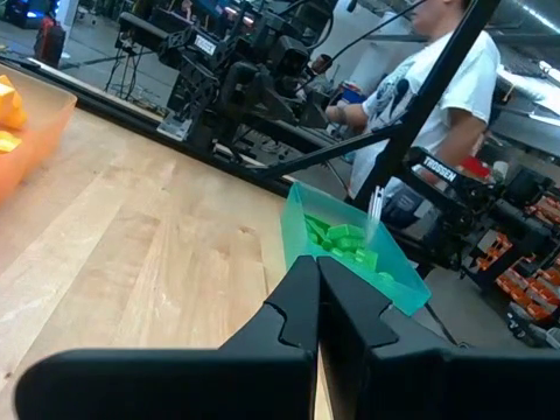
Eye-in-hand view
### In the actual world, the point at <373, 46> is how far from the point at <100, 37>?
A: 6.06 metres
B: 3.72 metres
B

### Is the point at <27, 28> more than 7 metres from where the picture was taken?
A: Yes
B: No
B

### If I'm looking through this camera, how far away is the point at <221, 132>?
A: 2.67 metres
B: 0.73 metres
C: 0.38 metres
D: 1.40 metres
B

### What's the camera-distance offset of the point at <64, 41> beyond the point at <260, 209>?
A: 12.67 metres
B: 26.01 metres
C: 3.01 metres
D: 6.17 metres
C

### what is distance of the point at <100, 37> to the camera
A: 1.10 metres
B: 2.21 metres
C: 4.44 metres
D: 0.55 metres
C

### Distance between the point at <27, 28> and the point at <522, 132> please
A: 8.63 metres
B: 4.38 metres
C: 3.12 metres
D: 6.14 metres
D

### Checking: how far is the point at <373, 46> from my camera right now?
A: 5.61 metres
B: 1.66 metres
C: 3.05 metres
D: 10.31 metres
A

